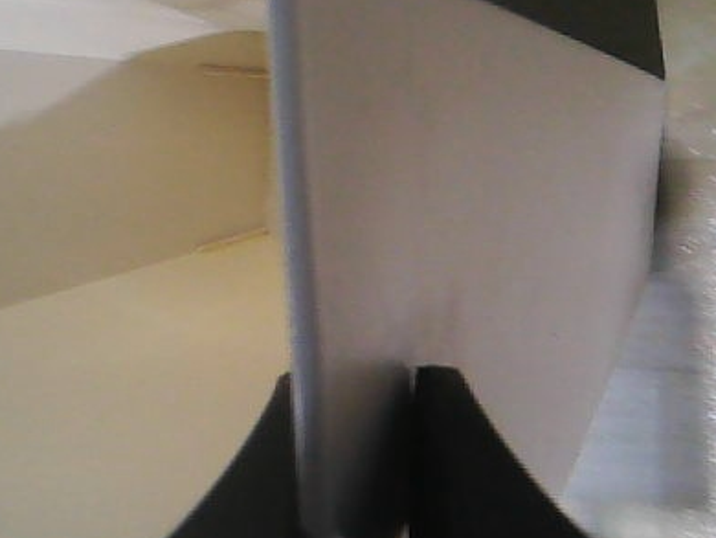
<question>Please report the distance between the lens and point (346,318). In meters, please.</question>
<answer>Roughly 0.101 meters.</answer>
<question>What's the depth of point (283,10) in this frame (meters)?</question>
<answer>It's about 0.091 meters away.</answer>
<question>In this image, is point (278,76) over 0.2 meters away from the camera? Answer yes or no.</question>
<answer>no</answer>
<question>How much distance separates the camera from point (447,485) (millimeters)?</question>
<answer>Close to 89 millimeters.</answer>
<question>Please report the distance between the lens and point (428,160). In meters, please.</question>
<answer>Around 0.126 meters.</answer>
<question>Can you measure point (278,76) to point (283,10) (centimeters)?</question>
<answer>0.7 centimeters</answer>
